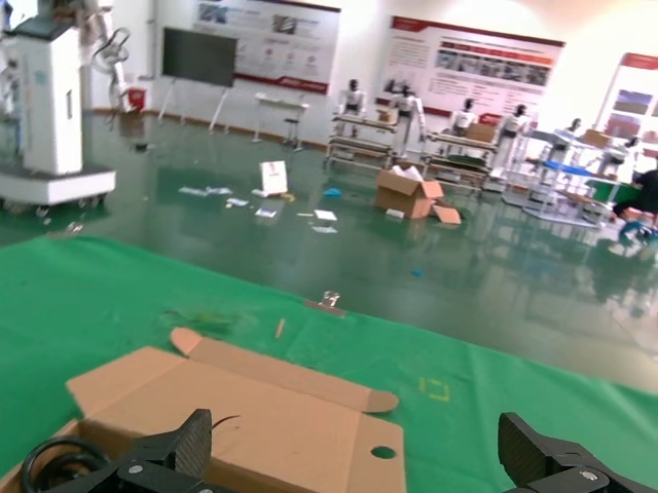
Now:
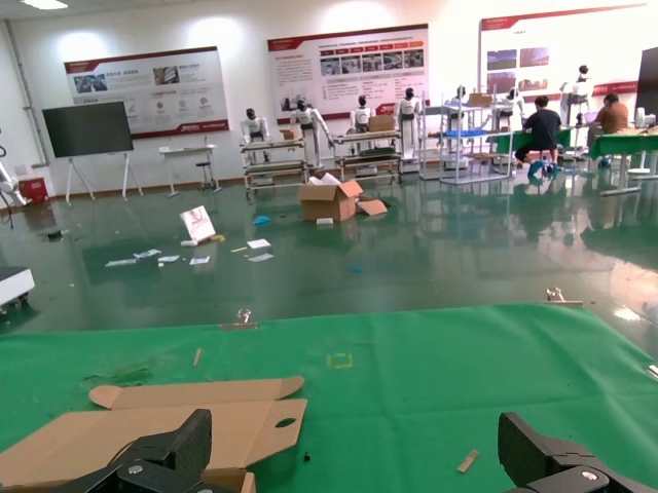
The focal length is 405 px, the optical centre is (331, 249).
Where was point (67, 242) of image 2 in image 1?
[149, 157]
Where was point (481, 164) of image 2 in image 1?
[570, 206]
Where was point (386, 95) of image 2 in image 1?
[494, 104]
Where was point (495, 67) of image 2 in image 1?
[622, 108]
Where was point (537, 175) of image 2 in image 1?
[629, 235]
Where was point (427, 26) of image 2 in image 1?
[563, 45]
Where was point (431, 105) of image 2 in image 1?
[538, 129]
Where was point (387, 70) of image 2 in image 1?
[503, 79]
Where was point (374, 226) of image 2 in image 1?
[439, 233]
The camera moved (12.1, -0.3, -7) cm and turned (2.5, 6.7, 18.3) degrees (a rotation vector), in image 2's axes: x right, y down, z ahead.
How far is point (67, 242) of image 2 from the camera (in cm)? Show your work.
Match in image 1: (149, 157)
Lens distortion: small
With the camera's turn undone = (149, 157) rotated by (-2.5, -6.7, -18.3) degrees = (72, 243)
Shift in x = 72 - 67 = 5 px, too small to triangulate
Estimated depth ≈ 475.5 cm
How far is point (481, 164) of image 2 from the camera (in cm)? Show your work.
Match in image 1: (570, 206)
Lens distortion: small
With the camera's turn undone = (570, 206) rotated by (-2.5, -6.7, -18.3) degrees = (489, 164)
Shift in x = 489 - 481 = 8 px, too small to triangulate
Estimated depth ≈ 711.5 cm
